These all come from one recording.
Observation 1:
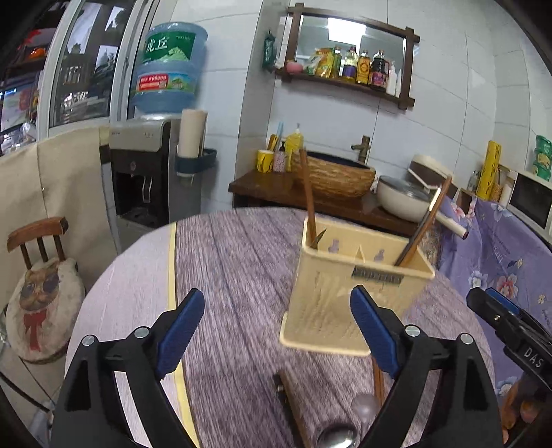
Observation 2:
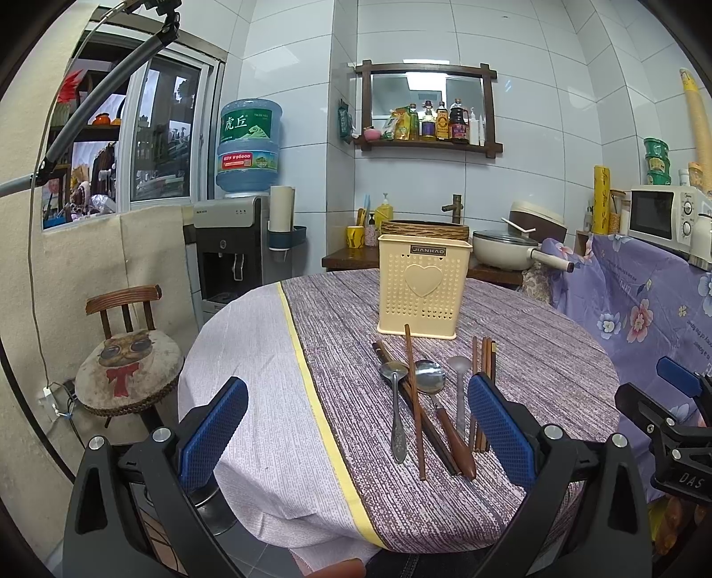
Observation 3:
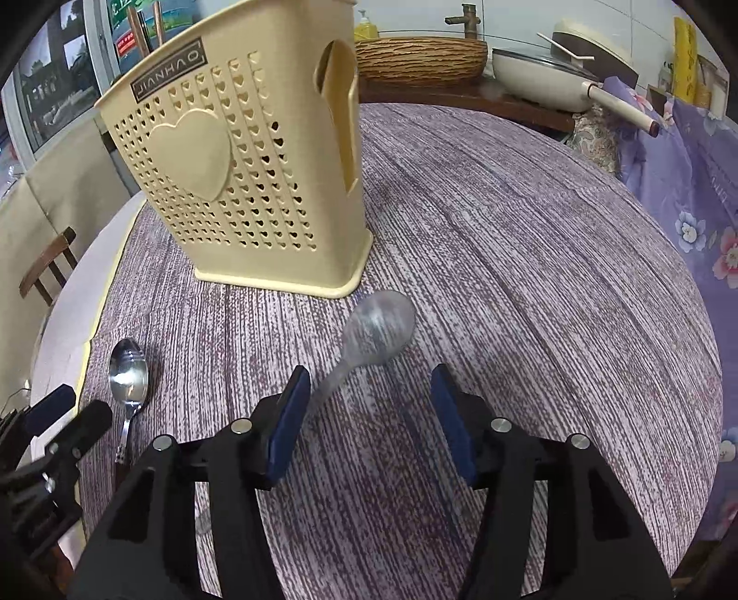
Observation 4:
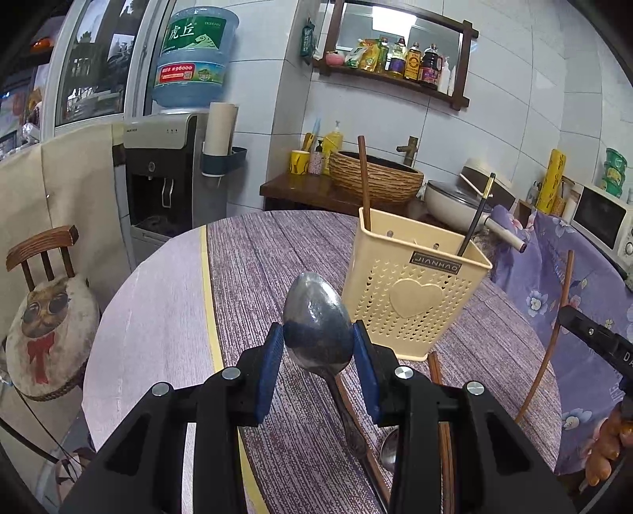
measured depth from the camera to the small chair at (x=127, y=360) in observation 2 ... 45.8 cm
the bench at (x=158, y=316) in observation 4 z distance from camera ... 25.4 cm
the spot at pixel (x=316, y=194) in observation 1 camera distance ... 81.1 cm
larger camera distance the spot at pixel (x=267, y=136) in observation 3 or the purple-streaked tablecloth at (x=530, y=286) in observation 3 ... the purple-streaked tablecloth at (x=530, y=286) in observation 3
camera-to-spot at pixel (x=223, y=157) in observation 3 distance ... 9.8 cm
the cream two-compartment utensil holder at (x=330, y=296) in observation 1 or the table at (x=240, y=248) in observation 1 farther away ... the table
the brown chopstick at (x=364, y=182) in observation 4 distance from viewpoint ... 23.5 cm
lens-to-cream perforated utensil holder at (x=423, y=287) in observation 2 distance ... 40.1 cm
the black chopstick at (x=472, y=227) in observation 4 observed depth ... 24.0 cm
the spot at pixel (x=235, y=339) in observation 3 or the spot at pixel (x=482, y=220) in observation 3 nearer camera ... the spot at pixel (x=235, y=339) in observation 3
